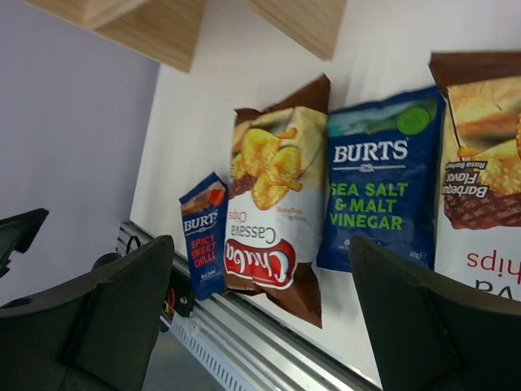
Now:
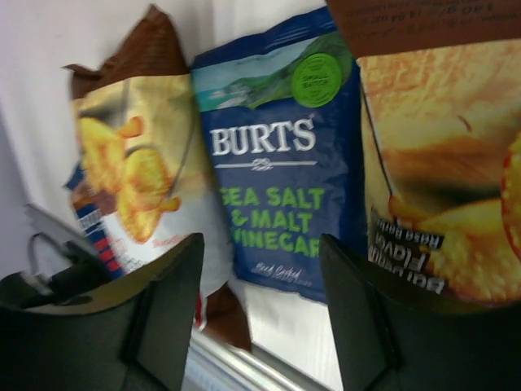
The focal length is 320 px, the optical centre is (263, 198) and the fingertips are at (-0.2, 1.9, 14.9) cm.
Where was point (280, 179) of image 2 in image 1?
[377, 178]
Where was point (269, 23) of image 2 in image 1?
[385, 96]
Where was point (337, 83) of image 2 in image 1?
[426, 122]
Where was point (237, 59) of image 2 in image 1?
[361, 110]
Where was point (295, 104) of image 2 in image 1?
[398, 132]
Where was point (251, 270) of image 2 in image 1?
[339, 247]
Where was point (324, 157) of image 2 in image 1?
[411, 162]
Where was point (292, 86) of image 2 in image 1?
[397, 123]
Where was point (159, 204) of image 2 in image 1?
[289, 183]
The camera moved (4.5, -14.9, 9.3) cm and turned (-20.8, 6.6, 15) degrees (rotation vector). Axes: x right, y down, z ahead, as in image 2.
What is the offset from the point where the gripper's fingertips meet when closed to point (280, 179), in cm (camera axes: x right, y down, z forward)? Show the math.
In image 1: (377, 178)
Lens distortion: small
With the camera's turn undone = (377, 178) rotated by (20.8, -6.6, -15) degrees = (321, 30)
Parallax in y = 30 − 179 = -149 px
Pixels from centre = 30 − 198 = -168 px
Depth = (focal length × move down − pixels from centre × move ahead) / parallax = (320 × (-14.9) − (-168) × 9.3) / (-149) = (-4768 − (-1562.4)) / (-149) = -3205.6 / (-149) = 21.5 cm
Right of the camera = (x − centre x) × depth / focal length = (280 − 263) × 21.5 / 320 = 1.1 cm
Down from the camera = (y − centre y) × depth / focal length = (179 − 198) × 21.5 / 320 = -1.3 cm
From the fingertips = (right, down, depth) − fingertips = (1.1, -1.3, 21.5) − (-0.2, 1.9, 14.9) = (1.3, -3.2, 6.6) cm
Between the fingers? no
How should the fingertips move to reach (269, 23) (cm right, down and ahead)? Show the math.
In image 1: (385, 96)
Lens distortion: small
With the camera's turn undone = (385, 96) rotated by (20.8, -6.6, -15) degrees = (314, -80)
Parallax in y = -80 − 23 = -103 px
Pixels from centre = -80 − 198 = -278 px
Depth = (focal length × move down − pixels from centre × move ahead) / parallax = (320 × (-14.9) − (-278) × 9.3) / (-103) = (-4768 − (-2585.4)) / (-103) = -2182.6 / (-103) = 21.2 cm
Right of the camera ≈ 0.4 cm
Down from the camera ≈ -11.8 cm
From the fingertips = (right, down, depth) − fingertips = (0.4, -11.8, 21.2) − (-0.2, 1.9, 14.9) = (0.6, -13.7, 6.3) cm
Between the fingers? no
